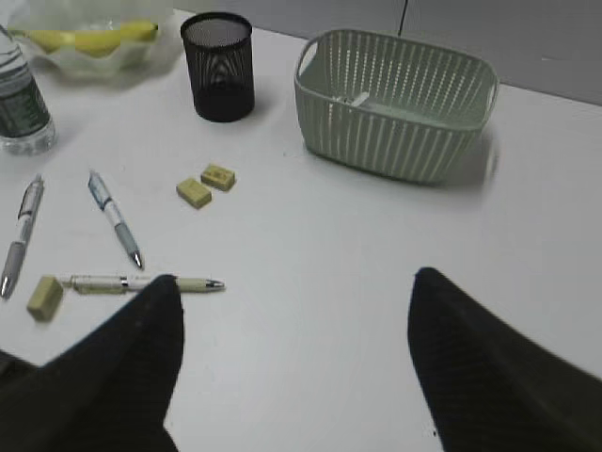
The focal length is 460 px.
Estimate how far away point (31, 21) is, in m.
0.64
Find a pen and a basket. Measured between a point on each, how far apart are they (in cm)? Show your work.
Pen: pixel (32, 197), depth ≈ 47.8 cm
Basket: pixel (429, 94), depth ≈ 58.0 cm
Gap in the image plane ≈ 45.5 cm
Depth gap = 58.0 − 47.8 = 10.2 cm
Straight-line distance = √(gap in the image plane² + depth gap²) = √(45.5² + 10.2²) = 46.6 cm
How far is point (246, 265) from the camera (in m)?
0.44
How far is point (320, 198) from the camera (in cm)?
50.2
